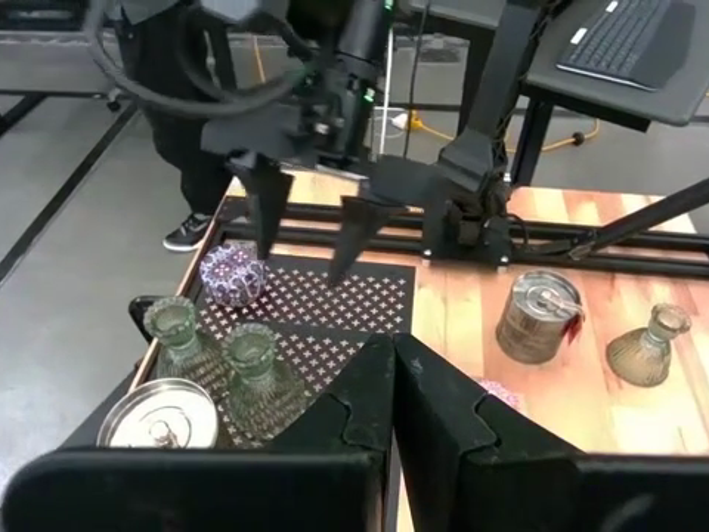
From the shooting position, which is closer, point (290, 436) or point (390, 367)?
point (290, 436)

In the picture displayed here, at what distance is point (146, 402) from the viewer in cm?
31.4

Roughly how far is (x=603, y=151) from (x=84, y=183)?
7.906 feet

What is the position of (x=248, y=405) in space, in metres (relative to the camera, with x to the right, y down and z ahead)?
(-0.089, 0.118, 0.399)

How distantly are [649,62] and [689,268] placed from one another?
0.482 metres

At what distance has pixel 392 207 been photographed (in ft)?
1.082

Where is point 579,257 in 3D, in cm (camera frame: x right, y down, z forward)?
(31.1, -1.1, 66.4)

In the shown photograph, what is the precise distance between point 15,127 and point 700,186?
2999mm

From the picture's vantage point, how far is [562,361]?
1.915 ft

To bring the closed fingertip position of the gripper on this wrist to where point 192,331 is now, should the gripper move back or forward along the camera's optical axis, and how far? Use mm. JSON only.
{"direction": "forward", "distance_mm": 256}

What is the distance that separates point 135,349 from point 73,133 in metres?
1.498

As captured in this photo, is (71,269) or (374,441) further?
(71,269)

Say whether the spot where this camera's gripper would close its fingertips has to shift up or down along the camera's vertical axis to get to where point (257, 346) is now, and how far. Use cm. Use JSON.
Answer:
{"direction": "down", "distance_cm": 3.9}

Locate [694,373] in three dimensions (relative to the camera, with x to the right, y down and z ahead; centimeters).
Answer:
(40.4, 12.7, 56.9)

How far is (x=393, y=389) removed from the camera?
7.9 centimetres

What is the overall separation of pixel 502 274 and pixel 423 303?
0.129 meters

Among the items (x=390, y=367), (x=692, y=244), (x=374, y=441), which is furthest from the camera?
(x=692, y=244)

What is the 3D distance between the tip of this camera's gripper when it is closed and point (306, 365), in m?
0.333

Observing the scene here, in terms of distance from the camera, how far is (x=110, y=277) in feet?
5.806

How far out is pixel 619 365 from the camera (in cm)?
56.8

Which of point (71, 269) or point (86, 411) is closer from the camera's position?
point (86, 411)

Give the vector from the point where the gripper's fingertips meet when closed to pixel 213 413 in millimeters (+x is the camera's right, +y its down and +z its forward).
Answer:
(-100, 76, 200)

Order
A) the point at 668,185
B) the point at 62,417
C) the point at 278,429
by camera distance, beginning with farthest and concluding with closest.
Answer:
the point at 668,185, the point at 62,417, the point at 278,429

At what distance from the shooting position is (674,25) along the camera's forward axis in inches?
40.52

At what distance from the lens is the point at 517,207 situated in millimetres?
762

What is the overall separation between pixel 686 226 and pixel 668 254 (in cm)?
7.4

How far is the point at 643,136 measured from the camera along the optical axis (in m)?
2.338
